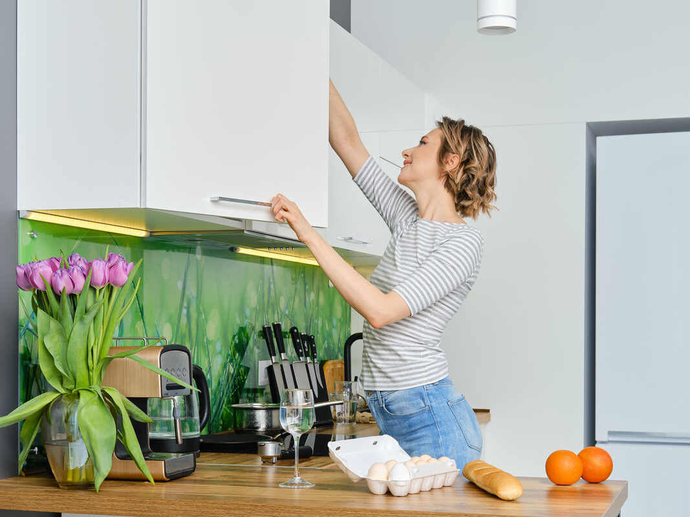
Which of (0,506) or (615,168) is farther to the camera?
(615,168)

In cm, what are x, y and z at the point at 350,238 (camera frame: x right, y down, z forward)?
(2, -7, 293)

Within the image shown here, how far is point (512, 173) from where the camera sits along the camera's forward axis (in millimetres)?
3624

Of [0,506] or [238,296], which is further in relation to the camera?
[238,296]

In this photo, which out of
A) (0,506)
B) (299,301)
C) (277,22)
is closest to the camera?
(0,506)

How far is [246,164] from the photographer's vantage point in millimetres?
1936

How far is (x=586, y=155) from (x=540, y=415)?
1053 millimetres

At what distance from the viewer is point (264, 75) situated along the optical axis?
79.0 inches

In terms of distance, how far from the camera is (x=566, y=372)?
3541 millimetres

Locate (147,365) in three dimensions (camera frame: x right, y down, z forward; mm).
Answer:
(-370, 200, 1685)

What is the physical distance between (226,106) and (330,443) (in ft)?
2.40

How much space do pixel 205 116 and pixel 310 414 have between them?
2.07 ft

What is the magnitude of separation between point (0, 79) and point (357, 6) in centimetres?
233

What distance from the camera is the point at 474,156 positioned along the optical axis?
213 centimetres

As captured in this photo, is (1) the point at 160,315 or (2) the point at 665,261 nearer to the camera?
(1) the point at 160,315

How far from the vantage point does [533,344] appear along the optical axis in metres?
3.59

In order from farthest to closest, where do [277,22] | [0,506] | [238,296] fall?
[238,296], [277,22], [0,506]

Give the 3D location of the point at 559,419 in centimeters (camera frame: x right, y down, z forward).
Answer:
(85, 63, 354)

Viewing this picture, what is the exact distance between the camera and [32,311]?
74.1 inches

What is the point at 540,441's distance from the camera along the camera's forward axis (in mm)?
3541

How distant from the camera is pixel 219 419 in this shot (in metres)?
2.67

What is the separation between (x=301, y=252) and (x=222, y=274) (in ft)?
1.15

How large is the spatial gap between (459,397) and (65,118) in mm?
1040
